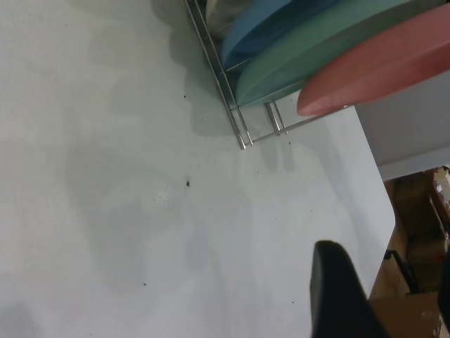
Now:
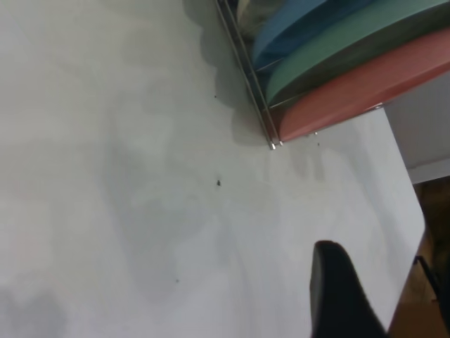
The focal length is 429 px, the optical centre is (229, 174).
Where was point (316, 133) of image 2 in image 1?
[286, 132]
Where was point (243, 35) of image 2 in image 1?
[212, 35]
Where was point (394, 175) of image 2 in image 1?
[365, 172]
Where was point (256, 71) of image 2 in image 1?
[226, 71]
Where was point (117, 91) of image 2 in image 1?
[83, 91]
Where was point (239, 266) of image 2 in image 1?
[210, 265]
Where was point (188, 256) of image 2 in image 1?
[157, 257]
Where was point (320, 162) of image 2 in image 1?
[292, 160]
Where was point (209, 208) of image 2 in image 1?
[179, 208]
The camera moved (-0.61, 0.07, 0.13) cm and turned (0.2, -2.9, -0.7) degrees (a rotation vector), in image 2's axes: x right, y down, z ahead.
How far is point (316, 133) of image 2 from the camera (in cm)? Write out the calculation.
Match in image 1: (286, 132)
Lens distortion: small
Without the rotation = (286, 132) rotated by (-0.2, 2.9, 0.7) degrees = (309, 134)
Disparity in x = 309 − 316 = -7 px, too small to triangulate
Estimated depth ≈ 48.5 cm
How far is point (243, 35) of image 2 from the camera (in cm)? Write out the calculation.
Match in image 1: (212, 35)
Lens distortion: small
Without the rotation = (212, 35) rotated by (-0.2, 2.9, 0.7) degrees = (235, 37)
Disparity in x = 235 − 243 = -8 px, too small to triangulate
Estimated depth ≈ 39.7 cm
